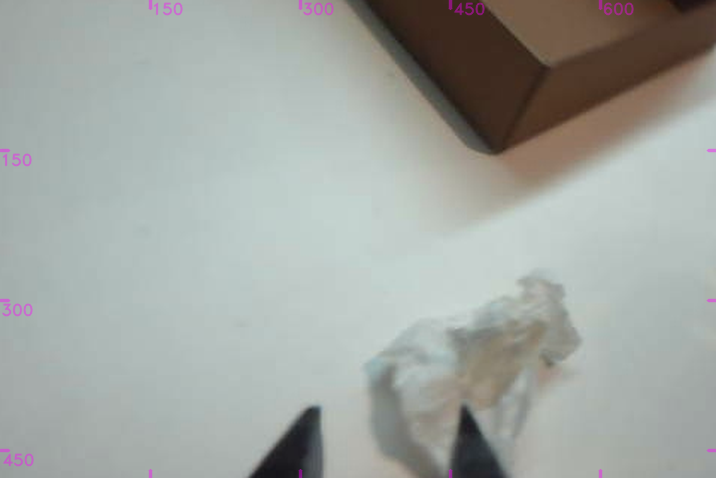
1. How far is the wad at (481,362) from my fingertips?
roughly 14.7 centimeters
